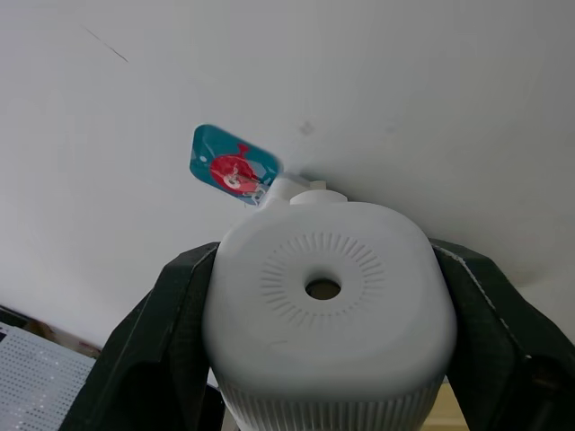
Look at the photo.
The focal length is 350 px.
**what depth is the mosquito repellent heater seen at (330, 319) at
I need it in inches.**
2.9

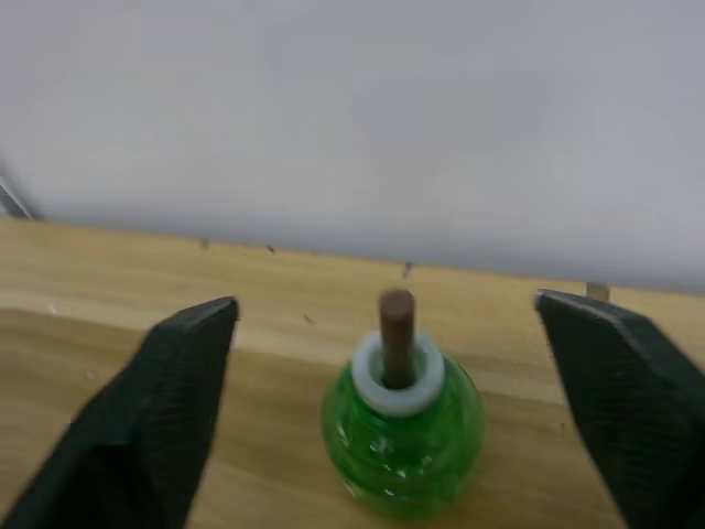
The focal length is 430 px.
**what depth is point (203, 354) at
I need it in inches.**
3.1

